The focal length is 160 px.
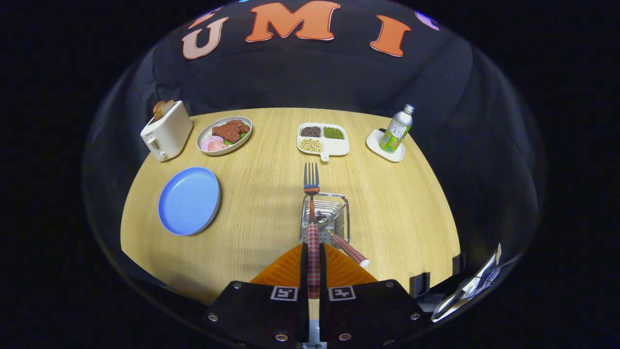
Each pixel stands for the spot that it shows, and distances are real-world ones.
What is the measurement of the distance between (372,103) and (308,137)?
0.443m

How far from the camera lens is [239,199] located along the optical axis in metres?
0.341

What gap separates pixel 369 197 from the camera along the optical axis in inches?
14.44

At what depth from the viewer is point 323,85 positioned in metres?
0.568

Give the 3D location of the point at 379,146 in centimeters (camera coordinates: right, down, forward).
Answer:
(21.7, -13.0, 48.2)

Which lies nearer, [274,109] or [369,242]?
[369,242]

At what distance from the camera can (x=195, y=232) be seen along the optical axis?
25.3 cm

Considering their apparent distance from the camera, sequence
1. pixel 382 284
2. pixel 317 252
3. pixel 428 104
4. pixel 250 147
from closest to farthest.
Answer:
pixel 382 284 < pixel 317 252 < pixel 250 147 < pixel 428 104

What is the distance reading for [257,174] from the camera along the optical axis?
389mm

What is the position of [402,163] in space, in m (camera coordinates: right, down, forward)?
(0.285, -0.064, 0.451)

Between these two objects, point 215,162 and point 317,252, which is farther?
point 215,162

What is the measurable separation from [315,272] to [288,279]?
29 mm

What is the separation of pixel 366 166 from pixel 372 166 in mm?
19

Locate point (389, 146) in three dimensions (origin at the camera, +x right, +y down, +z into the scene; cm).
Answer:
(23.6, -12.2, 44.5)

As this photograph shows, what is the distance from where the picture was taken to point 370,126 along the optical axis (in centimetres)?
56.5

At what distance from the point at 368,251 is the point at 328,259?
0.735 ft

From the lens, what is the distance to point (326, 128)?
50.5 centimetres

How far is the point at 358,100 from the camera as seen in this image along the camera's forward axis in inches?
24.96

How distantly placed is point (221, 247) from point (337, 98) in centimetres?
76.3

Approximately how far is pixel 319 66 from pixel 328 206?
2.011 ft

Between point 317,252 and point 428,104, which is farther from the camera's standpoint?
point 428,104

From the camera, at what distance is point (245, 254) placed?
266mm

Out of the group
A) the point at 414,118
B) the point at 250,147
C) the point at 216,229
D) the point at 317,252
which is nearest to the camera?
the point at 317,252
